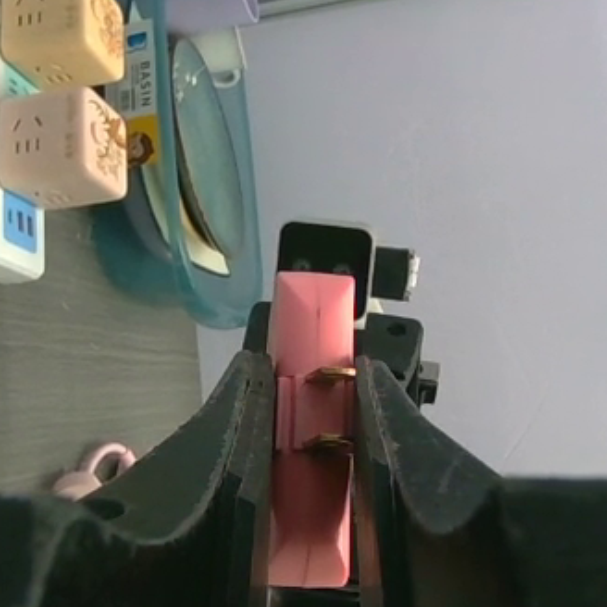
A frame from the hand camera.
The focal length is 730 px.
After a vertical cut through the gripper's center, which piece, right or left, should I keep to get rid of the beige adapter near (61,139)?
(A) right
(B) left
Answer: A
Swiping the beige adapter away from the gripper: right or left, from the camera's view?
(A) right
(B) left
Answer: B
